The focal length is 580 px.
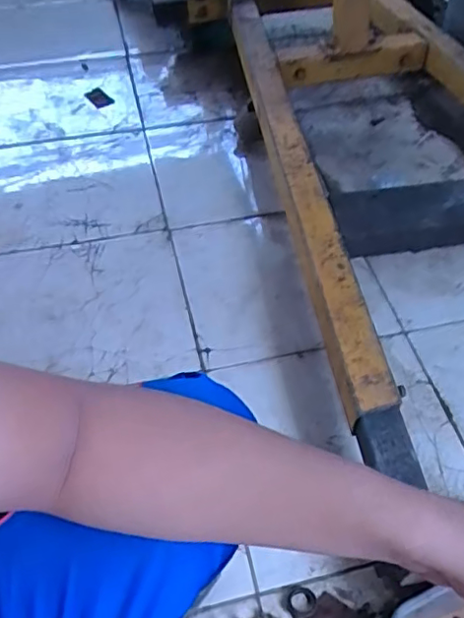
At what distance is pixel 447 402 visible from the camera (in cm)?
100.8

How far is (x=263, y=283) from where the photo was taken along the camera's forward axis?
122.9 cm

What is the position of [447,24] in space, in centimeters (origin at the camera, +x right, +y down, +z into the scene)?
(61.4, -80.8, 165.7)

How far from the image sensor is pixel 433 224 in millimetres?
1221

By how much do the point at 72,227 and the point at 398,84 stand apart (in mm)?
985

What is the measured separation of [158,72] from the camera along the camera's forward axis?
175.8cm

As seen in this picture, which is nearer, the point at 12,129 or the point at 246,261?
the point at 246,261

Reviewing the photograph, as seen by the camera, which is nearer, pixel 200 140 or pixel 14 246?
pixel 14 246

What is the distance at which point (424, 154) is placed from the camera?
1.467 metres

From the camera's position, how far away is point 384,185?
1.306 metres

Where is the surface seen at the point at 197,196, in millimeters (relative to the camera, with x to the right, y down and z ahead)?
(-79, -263, 1372)

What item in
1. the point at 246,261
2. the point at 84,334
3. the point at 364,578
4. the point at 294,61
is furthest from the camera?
the point at 294,61

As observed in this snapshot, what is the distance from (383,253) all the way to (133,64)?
1.000 meters

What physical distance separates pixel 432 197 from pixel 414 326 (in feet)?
1.061

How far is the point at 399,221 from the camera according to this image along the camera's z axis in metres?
1.219

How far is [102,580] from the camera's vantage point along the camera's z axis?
1.366 ft

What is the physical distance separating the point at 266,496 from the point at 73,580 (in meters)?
0.171

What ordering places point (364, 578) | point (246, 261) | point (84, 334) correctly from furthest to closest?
point (246, 261), point (84, 334), point (364, 578)

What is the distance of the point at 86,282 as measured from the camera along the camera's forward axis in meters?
1.191

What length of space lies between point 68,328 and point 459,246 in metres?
0.840

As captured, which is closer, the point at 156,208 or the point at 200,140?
the point at 156,208

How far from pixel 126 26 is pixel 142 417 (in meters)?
1.641

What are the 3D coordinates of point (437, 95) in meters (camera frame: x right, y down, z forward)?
(0.570, -0.587, 1.602)
